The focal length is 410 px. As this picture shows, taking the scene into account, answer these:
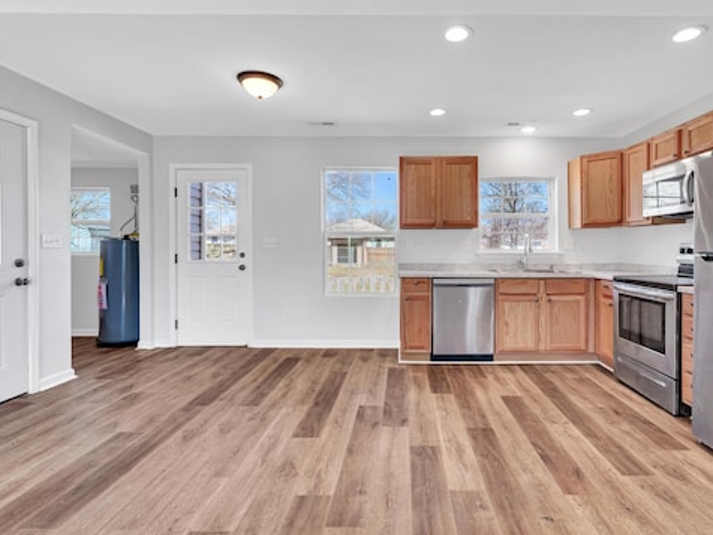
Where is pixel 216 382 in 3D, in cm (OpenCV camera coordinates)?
(-118, 99, 375)

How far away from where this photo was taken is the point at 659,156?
10.8 ft

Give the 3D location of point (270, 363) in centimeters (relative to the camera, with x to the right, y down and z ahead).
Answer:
(-85, 97, 434)

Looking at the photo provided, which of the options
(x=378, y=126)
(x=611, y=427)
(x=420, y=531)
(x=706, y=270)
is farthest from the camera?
(x=378, y=126)

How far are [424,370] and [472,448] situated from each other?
160 cm

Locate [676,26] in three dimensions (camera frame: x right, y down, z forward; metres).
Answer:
(1.90, -1.43, 2.16)

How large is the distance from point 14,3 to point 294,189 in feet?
9.84

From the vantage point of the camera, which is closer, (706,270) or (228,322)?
(706,270)

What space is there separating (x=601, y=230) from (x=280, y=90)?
3.83 metres

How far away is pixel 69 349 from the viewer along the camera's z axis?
397 cm

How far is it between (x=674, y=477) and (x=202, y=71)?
3.94 metres

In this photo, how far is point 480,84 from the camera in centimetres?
314

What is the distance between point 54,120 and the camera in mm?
3745

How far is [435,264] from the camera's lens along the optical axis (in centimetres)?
481

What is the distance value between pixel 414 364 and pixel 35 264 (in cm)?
336

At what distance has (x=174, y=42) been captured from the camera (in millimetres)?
2701

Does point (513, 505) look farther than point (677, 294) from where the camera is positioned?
No

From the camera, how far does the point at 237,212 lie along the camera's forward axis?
199 inches

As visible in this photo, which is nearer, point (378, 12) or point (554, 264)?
point (378, 12)

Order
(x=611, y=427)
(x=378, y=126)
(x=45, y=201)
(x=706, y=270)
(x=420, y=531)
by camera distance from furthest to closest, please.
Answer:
(x=378, y=126)
(x=45, y=201)
(x=611, y=427)
(x=706, y=270)
(x=420, y=531)

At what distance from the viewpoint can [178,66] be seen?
121 inches

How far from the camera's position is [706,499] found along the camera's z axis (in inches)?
69.9

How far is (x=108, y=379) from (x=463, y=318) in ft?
10.9
